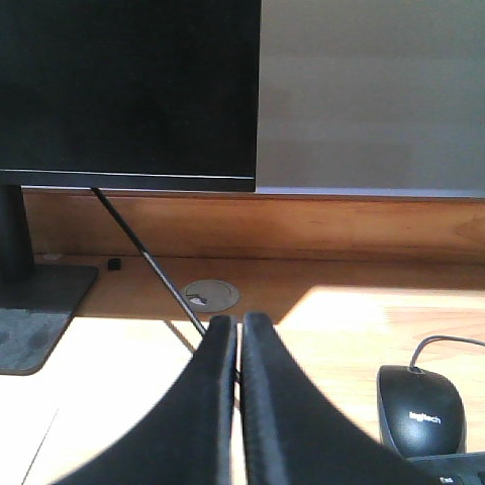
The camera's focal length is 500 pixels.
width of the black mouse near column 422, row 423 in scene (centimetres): 6.2
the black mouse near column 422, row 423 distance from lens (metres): 0.358
